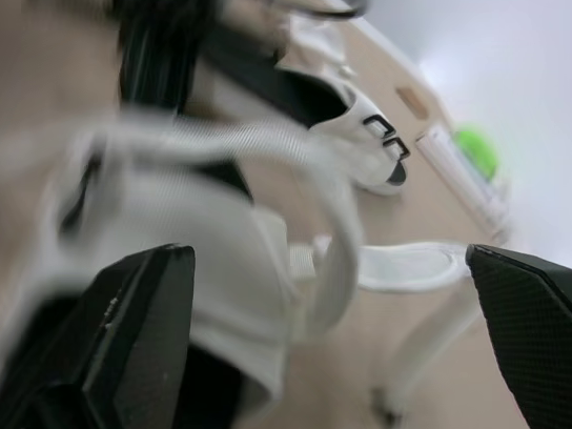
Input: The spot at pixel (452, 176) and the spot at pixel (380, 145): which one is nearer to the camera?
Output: spot at pixel (380, 145)
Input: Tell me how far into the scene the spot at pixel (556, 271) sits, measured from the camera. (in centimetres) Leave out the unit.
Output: 7.5
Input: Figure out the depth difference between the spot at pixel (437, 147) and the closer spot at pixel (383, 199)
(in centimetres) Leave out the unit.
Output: 16.8
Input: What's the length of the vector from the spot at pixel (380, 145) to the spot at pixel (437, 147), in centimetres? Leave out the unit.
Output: 27.8
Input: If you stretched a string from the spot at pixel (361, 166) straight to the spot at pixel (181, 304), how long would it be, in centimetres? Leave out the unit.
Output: 31.3
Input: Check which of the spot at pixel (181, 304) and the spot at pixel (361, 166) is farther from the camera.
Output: spot at pixel (361, 166)
